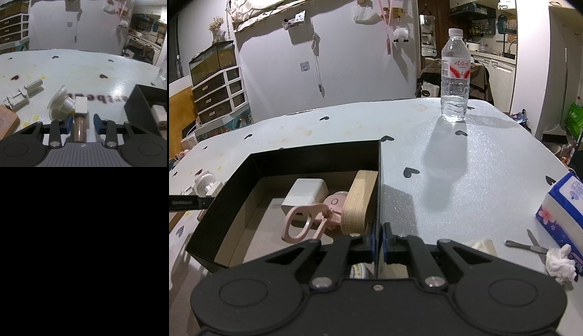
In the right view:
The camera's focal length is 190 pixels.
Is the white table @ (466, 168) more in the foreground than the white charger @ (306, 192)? no
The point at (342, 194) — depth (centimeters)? I'd estimate 22.8 centimeters.
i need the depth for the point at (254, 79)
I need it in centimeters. The camera is 93.6 centimeters from the point at (254, 79).
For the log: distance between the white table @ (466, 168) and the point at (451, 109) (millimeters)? 196 millimeters
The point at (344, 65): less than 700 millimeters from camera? no
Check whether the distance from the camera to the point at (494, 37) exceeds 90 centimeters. yes
